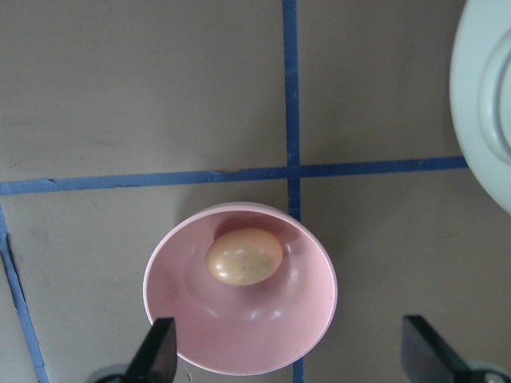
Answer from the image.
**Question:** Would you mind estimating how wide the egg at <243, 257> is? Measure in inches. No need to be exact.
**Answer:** It's about 2 inches across.

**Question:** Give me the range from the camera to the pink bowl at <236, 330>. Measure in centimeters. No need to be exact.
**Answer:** About 30 centimeters from the camera.

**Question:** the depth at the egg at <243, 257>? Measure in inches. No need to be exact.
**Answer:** It's roughly 11 inches from the lens.

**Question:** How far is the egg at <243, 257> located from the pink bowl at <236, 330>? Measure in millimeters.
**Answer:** Close to 71 millimeters.

